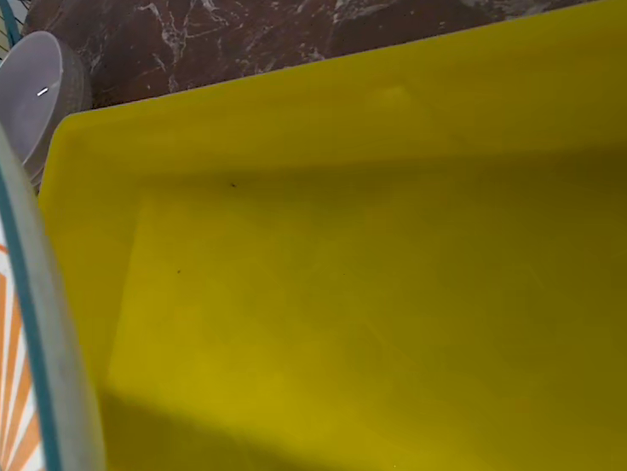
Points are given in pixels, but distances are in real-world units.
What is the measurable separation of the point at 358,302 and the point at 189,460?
143 mm

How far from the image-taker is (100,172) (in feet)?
1.375

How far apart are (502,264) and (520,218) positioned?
0.023 metres

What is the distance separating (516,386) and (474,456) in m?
0.035

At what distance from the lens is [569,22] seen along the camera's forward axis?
24.8 cm

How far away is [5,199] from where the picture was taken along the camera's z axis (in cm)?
7.7

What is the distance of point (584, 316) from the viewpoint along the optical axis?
0.311m

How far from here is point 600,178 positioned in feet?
1.058

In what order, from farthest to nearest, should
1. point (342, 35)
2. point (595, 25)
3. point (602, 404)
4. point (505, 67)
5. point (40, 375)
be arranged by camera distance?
point (342, 35), point (602, 404), point (505, 67), point (595, 25), point (40, 375)

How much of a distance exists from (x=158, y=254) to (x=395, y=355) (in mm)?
185

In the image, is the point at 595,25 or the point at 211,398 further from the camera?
the point at 211,398

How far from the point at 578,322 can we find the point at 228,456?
191 millimetres

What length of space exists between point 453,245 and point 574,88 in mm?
94

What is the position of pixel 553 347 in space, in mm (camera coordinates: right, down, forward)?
(97, 45, 313)

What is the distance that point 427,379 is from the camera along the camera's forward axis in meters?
0.331

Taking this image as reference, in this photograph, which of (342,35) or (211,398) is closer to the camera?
(211,398)

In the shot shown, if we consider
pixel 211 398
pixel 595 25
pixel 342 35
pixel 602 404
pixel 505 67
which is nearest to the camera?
pixel 595 25

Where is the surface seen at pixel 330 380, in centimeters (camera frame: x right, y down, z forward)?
(0.5, 7.5, 35.1)

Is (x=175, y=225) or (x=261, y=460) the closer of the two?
(x=261, y=460)

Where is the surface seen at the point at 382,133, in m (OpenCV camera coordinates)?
(0.032, -0.052, 0.338)

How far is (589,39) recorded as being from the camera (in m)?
0.247

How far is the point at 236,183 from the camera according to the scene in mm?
416

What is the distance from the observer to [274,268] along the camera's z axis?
382 mm
